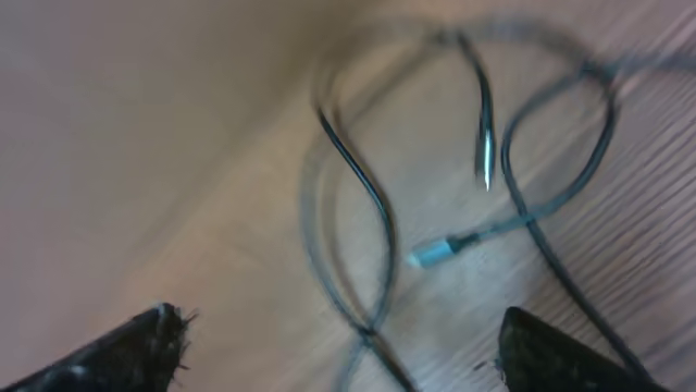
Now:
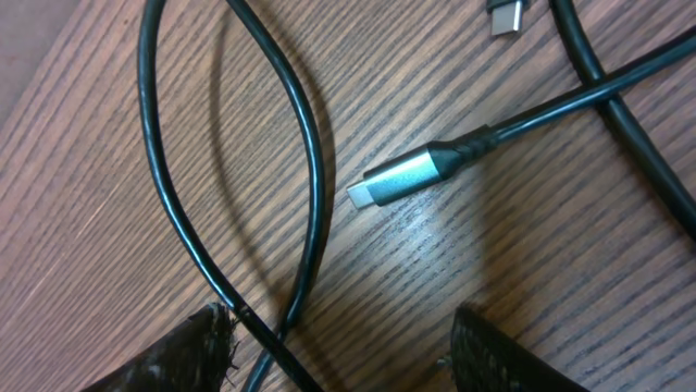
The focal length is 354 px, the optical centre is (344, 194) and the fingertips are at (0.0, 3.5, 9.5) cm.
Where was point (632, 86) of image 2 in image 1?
[542, 216]
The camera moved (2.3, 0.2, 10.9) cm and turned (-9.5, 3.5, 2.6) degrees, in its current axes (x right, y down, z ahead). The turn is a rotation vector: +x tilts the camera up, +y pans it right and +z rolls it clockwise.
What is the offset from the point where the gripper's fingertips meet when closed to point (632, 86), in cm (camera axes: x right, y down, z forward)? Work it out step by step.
Same point in image 1: (542, 216)
Lens distortion: small
With the camera's turn undone = (542, 216) rotated by (9.5, -3.5, -2.6) degrees = (515, 149)
Disparity in x = 515 - 632 = -117 px
Pixels from centre = 515 - 344 = 171 px
Depth = (focal length × move right - pixels from centre × move ahead) / disparity = (354 × 2.3 - 171 × 10.9) / (-117) = (814.2 - 1863.9) / (-117) = -1049.7 / (-117) = 9.0 cm
Right of the camera = (x - centre x) × depth / focal length = (632 - 344) × 9.0 / 354 = 7.3 cm
Down from the camera = (y - centre y) × depth / focal length = (86 - 194) × 9.0 / 354 = -2.7 cm
Offset = (right, down, depth) - fingertips = (7.3, -2.7, 9.0) - (0.0, 3.5, 9.5) = (7.3, -6.2, -0.5) cm
If I closed now, would that point be between the fingertips? no
